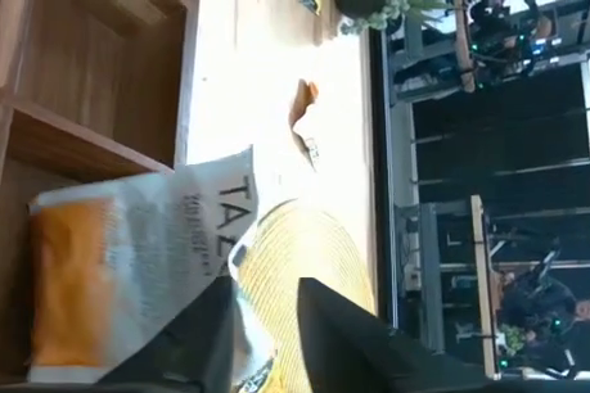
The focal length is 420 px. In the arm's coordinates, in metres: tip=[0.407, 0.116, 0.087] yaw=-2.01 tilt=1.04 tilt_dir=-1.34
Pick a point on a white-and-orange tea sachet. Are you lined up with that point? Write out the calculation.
White-and-orange tea sachet: pixel (127, 278)
Going straight down, the gripper lands at: (59, 303)
Error right in the picture ≈ -0.012 m, ignoring height (the point only appears right of the landing spot because of the viewpoint)
Error up in the picture ≈ 0.007 m
Picture right, in the arm's axes = (cos(yaw), sin(yaw)) = (cos(-2.01), sin(-2.01)) = (-0.425, -0.905)
Picture up, in the arm's axes = (-sin(yaw), cos(yaw)) = (0.905, -0.425)
Move = error right * picture right + error up * picture up = -0.012 * (-0.425, -0.905) + 0.007 * (0.905, -0.425) = (0.011, 0.008) m
New position = tip + move = (0.407, 0.116) + (0.011, 0.008) = (0.418, 0.124) m
Distance to move = sqrt(0.011^2 + 0.008^2) = 0.014 m
Lined up (within 0.02 m)? 0.014 < 0.02, so yes
